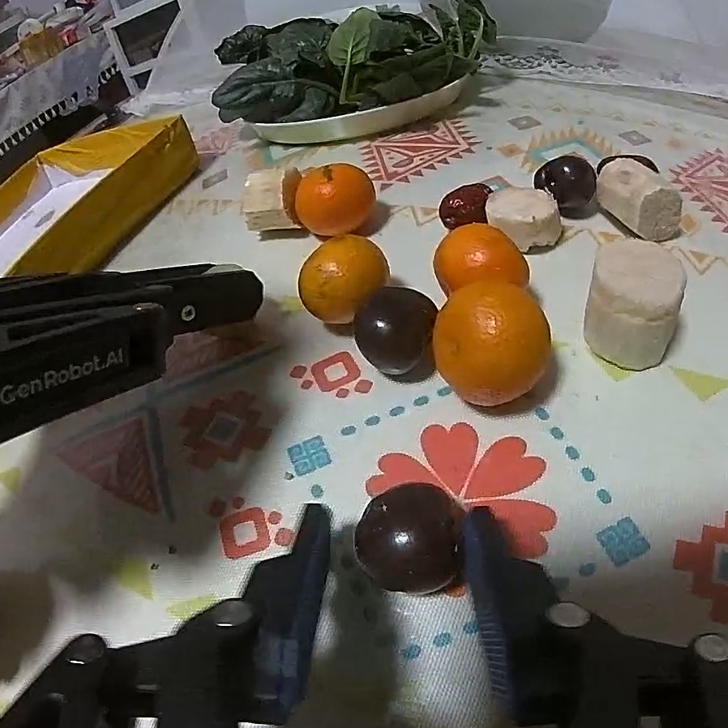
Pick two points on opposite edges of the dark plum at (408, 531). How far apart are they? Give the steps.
True span ≈ 2.8 cm
Endpoints: (406, 594), (411, 482)
Span in the image = sqrt((411 - 406)^2 + (594 - 482)^2) = 112 px
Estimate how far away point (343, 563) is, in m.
0.13
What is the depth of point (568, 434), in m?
0.15
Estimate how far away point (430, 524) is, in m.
0.12
